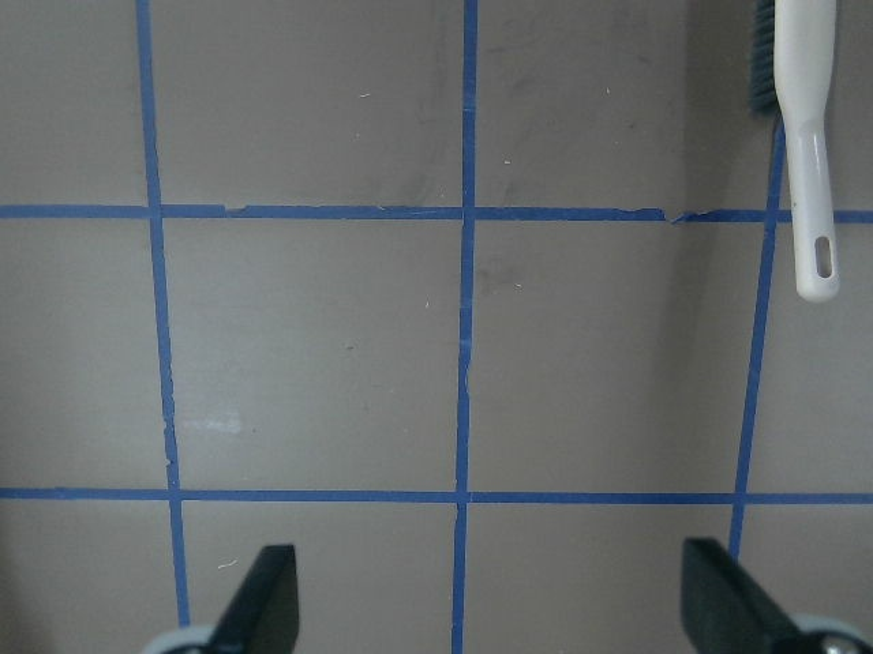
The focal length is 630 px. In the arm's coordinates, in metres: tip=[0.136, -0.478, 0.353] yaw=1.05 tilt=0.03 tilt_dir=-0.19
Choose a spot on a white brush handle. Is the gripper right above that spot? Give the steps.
White brush handle: pixel (805, 21)
Going straight down, the gripper lands at: (454, 344)
Gap right in the image ≈ 0.236 m
Gap up in the image ≈ 0.220 m
Image right, in the arm's axes = (cos(yaw), sin(yaw)) = (cos(1.05), sin(1.05)) = (0.498, 0.867)
Image up, in the arm's axes = (-sin(yaw), cos(yaw)) = (-0.867, 0.498)
Move = gap right · image right + gap up · image up = 0.236 · (0.498, 0.867) + 0.220 · (-0.867, 0.498) = (-0.073, 0.314) m
New position = tip + move = (0.136, -0.478) + (-0.073, 0.314) = (0.063, -0.164) m
Length of the move = √((-0.073)² + 0.314²) = 0.322 m
Lined up (within 0.02 m)? 0.322 ≥ 0.02, so no
